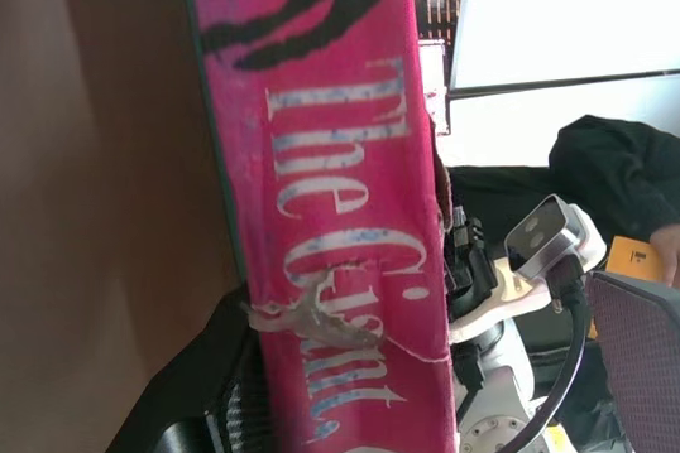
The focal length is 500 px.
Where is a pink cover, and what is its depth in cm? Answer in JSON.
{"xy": [309, 34], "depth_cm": 6.0}
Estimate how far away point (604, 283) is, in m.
0.099
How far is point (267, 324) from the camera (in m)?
0.066
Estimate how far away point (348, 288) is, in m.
0.065
